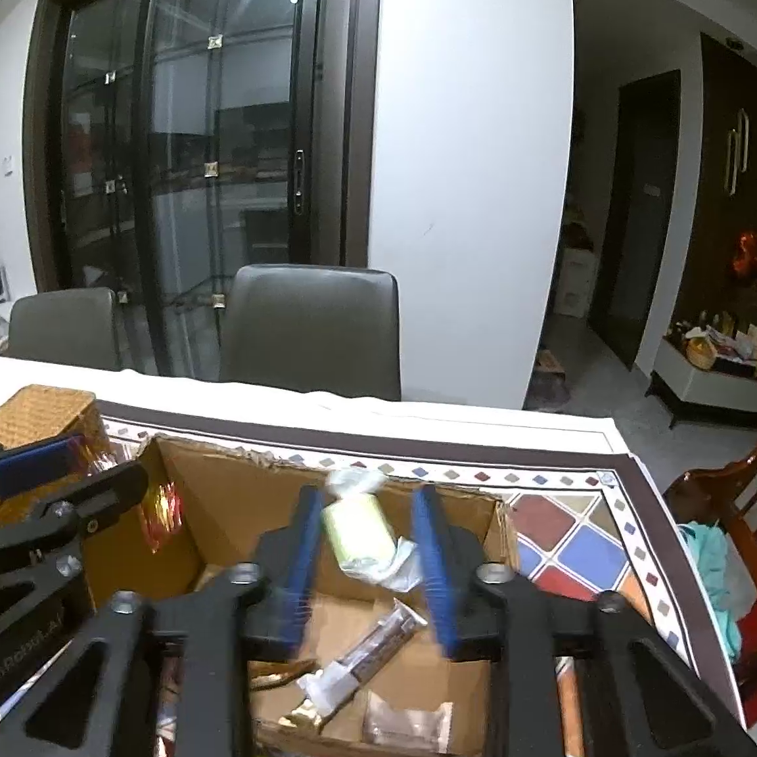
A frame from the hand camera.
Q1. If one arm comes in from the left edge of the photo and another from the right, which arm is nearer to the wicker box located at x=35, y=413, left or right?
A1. left

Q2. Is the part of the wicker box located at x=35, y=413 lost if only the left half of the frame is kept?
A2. no

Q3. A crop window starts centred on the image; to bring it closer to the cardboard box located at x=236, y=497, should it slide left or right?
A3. left

